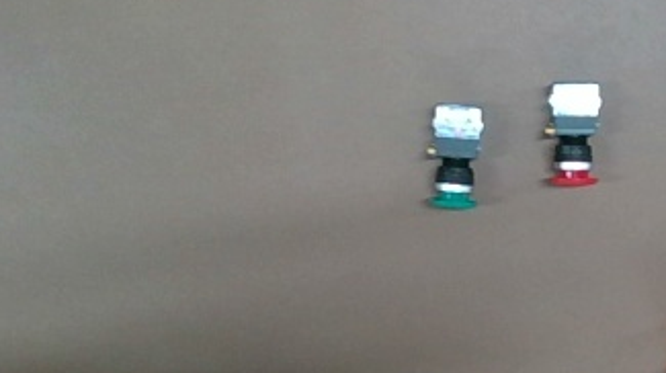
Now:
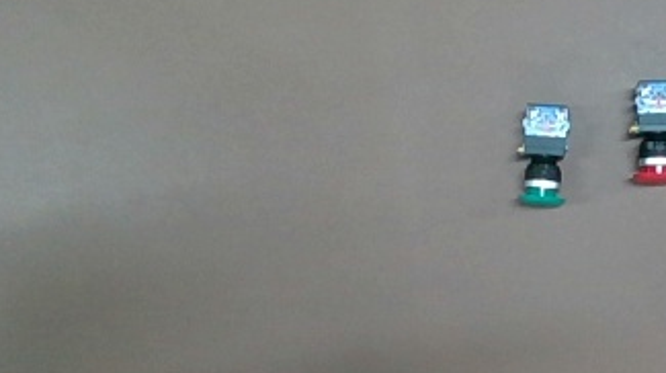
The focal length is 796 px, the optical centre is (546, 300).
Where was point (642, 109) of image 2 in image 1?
[558, 111]
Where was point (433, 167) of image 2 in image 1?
[338, 164]
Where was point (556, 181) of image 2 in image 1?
[468, 184]
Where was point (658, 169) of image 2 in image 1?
[574, 175]
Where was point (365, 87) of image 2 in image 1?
[261, 77]
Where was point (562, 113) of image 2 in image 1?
[475, 114]
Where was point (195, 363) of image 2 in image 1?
[87, 369]
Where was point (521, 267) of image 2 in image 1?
[433, 269]
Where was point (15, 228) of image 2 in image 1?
out of view
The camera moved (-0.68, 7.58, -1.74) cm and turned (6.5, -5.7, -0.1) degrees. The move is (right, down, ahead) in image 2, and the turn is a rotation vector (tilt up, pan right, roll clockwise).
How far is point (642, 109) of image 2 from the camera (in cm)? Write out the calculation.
Match in image 1: (558, 111)
Lens distortion: small
Without the rotation = (558, 111) rotated by (-6.5, 5.7, 0.1) degrees = (637, 204)
Disparity in y = 204 - 109 = 95 px
Pixels from centre = 204 - 300 = -96 px
Depth = (focal length * move down - pixels from centre * move ahead) / disparity = (796 * 7.58 - (-96) * (-1.74)) / 95 = (6033.68 - 167.04) / 95 = 5866.64 / 95 = 61.8 cm
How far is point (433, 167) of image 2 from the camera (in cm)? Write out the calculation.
Match in image 1: (338, 164)
Lens distortion: small
Without the rotation = (338, 164) rotated by (-6.5, 5.7, 0.1) degrees = (423, 257)
Disparity in y = 257 - 167 = 90 px
Pixels from centre = 257 - 300 = -43 px
Depth = (focal length * move down - pixels from centre * move ahead) / disparity = (796 * 7.58 - (-43) * (-1.74)) / 90 = (6033.68 - 74.82) / 90 = 5958.86 / 90 = 66.2 cm
